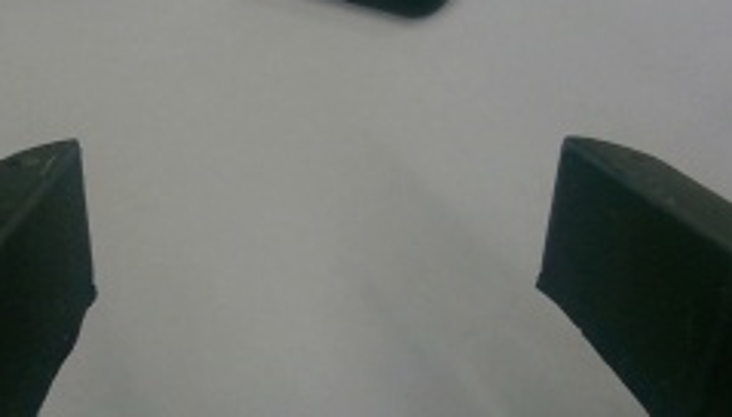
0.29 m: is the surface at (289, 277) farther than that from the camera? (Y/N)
N.
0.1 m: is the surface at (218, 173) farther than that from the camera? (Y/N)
Y.
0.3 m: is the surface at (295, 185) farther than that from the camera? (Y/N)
N.
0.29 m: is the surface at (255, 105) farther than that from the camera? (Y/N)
N.
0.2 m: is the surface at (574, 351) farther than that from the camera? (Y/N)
N.
